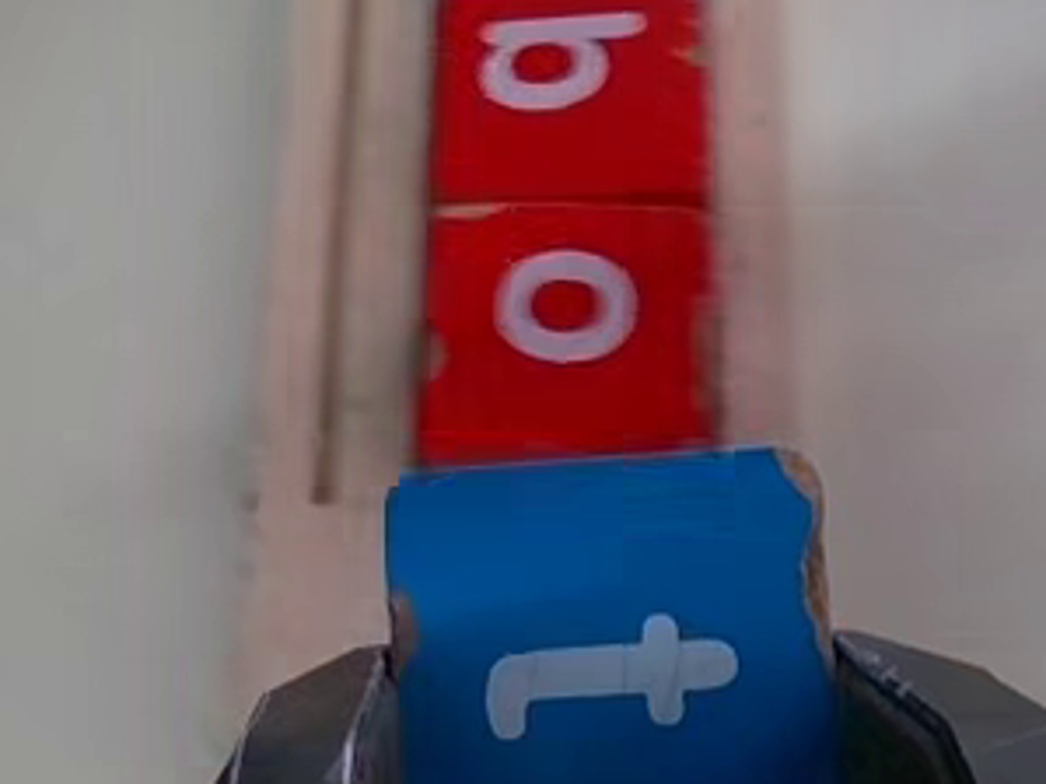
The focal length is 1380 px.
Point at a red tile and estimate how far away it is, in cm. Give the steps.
Position in the image: (568, 316)
Endpoints: (429, 335), (709, 330)
Apparent size = √((709 - 429)² + (335 - 330)²) = 280 px
Physical size ≈ 3.2 cm
Depth = focal length · physical size / apparent size = 1380 · 3.2 / 280 = 15.8 cm
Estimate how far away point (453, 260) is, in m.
0.162
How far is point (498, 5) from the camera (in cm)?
17.2
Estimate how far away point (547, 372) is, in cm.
15.7
